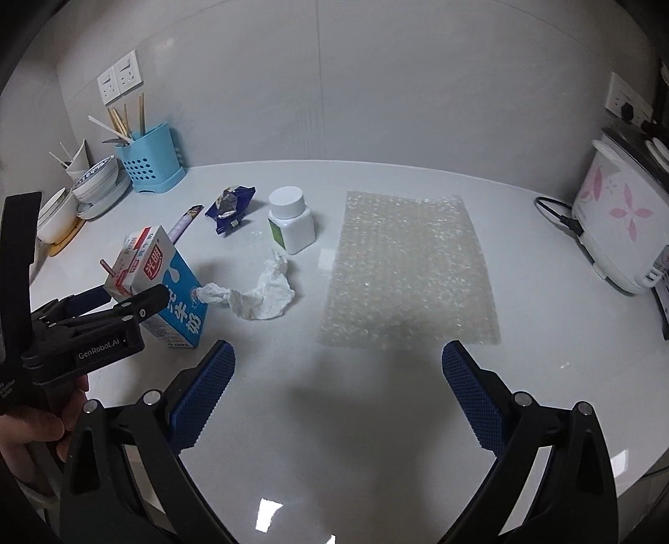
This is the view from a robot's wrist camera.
If fog creeps into the image from the bottom edge, which of the tissue at (x=268, y=301) or the white pill bottle at (x=291, y=219) is swallowed first? Answer: The tissue.
If the goal is to get the blue utensil holder at (x=149, y=159) farther from the photo's vertical midline, should I tap its right or left side? Answer: Right.
